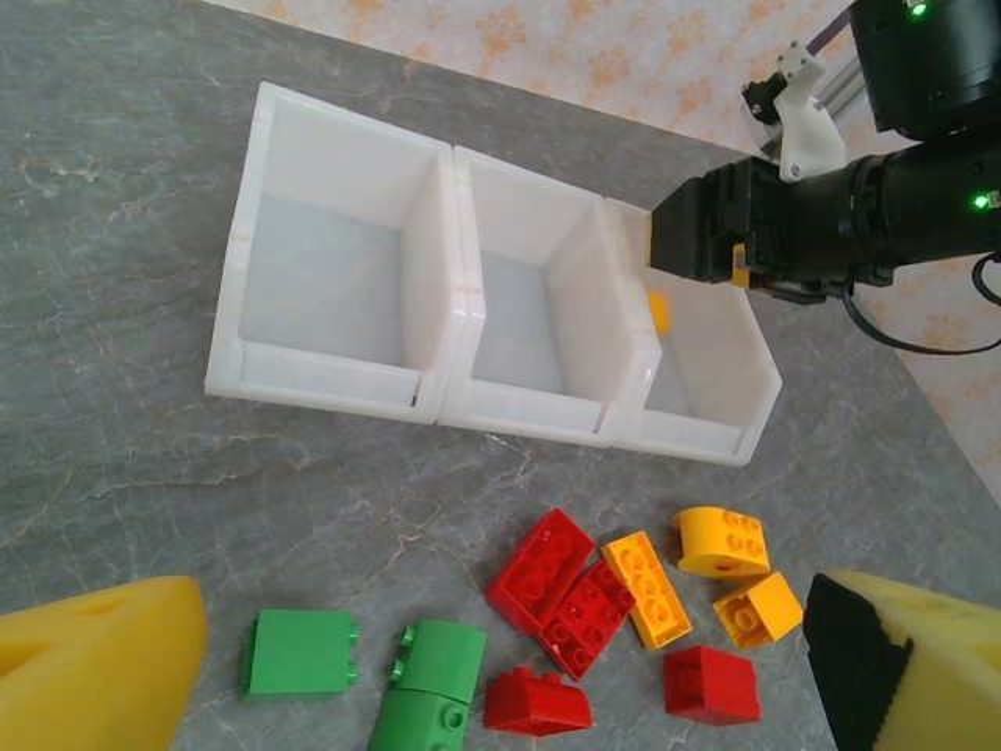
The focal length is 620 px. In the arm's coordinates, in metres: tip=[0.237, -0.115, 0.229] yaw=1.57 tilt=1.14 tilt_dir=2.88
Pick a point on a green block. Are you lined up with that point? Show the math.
Green block: at (297, 657)
Going straight down, the gripper lands at: (255, 739)
Offset right in the picture ≈ 0.006 m
Offset up in the picture ≈ 0.026 m
Picture right, in the arm's axes = (cos(yaw), sin(yaw)) = (cos(1.57), sin(1.57)) = (0.001, 1.000)
Picture up, in the arm's axes = (-sin(yaw), cos(yaw)) = (-1.000, 0.001)
Move = offset right × picture right + offset up × picture up = 0.006 × (0.001, 1.000) + 0.026 × (-1.000, 0.001) = (-0.026, 0.006) m
New position = tip + move = (0.237, -0.115) + (-0.026, 0.006) = (0.211, -0.109) m
Length of the move = √((-0.026)² + 0.006²) = 0.027 m
Lined up (within 0.02 m)? 0.027 ≥ 0.02, so no
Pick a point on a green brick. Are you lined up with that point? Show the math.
Green brick: at (440, 661)
Going straight down, the gripper lands at: (255, 739)
Offset right in the picture ≈ 0.070 m
Offset up in the picture ≈ 0.031 m
Picture right, in the arm's axes = (cos(yaw), sin(yaw)) = (cos(1.57), sin(1.57)) = (0.001, 1.000)
Picture up, in the arm's axes = (-sin(yaw), cos(yaw)) = (-1.000, 0.001)
Move = offset right × picture right + offset up × picture up = 0.070 × (0.001, 1.000) + 0.031 × (-1.000, 0.001) = (-0.031, 0.070) m
New position = tip + move = (0.237, -0.115) + (-0.031, 0.070) = (0.206, -0.045) m
Length of the move = √((-0.031)² + 0.070²) = 0.077 m
Lined up (within 0.02 m)? 0.077 ≥ 0.02, so no
